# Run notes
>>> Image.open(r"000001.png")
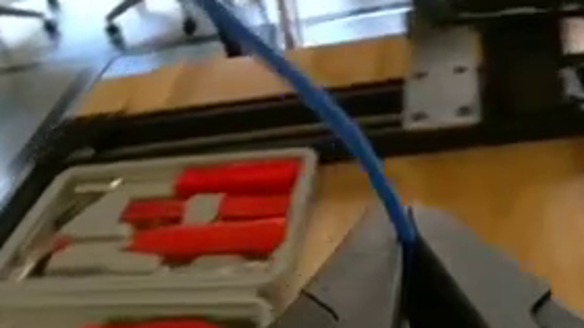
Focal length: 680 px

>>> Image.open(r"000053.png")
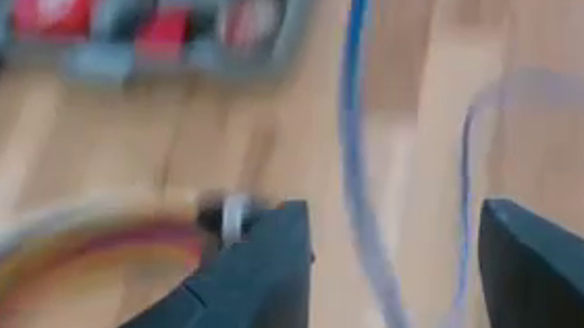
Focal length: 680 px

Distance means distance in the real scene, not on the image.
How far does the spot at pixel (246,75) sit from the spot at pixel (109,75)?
3.1 inches
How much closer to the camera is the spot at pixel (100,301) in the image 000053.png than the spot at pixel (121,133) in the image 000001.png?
8.1 inches
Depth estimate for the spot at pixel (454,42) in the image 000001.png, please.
20.1 inches
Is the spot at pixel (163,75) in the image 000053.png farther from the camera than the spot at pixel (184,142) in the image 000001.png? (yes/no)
No
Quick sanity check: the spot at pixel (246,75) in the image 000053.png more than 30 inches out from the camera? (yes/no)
No
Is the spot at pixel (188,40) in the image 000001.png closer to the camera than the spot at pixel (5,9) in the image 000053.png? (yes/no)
No
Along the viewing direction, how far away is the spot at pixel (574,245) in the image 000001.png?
14.1 inches
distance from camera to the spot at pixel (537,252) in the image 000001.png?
14.2 inches
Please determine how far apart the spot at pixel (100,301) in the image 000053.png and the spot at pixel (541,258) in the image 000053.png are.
11.5 inches
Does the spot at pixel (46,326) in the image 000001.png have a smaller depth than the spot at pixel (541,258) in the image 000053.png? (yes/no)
No
